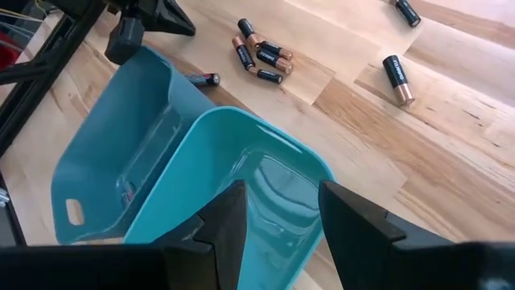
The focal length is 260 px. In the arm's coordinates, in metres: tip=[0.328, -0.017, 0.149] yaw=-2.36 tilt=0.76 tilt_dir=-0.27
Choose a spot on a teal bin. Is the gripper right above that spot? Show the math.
Teal bin: pixel (233, 148)
Spot straight below the gripper: (345, 206)
Offset right in the picture ≈ -0.107 m
Offset up in the picture ≈ 0.063 m
Picture right, in the arm's axes = (cos(yaw), sin(yaw)) = (cos(-2.36), sin(-2.36)) = (-0.710, -0.704)
Picture up, in the arm's axes = (-sin(yaw), cos(yaw)) = (0.704, -0.710)
Move = offset right * picture right + offset up * picture up = -0.107 * (-0.710, -0.704) + 0.063 * (0.704, -0.710) = (0.120, 0.031) m
New position = tip + move = (0.328, -0.017) + (0.120, 0.031) = (0.448, 0.014) m
Distance to move = sqrt(0.120^2 + 0.031^2) = 0.124 m
Lined up (within 0.02 m)? 0.124 >= 0.02, so no
